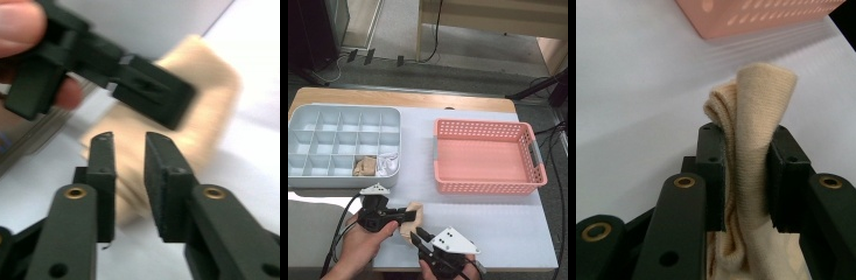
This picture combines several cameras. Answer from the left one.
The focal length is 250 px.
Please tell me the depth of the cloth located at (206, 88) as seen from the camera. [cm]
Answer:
13.1 centimetres, roughly.
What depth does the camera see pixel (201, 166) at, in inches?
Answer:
Roughly 5.3 inches.
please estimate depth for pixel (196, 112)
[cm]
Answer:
It's about 13.1 centimetres away.
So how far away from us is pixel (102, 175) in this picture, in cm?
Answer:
7.1 centimetres, roughly.
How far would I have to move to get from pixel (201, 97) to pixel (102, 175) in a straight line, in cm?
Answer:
About 8.0 centimetres apart.
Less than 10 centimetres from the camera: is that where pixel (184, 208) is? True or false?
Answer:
true
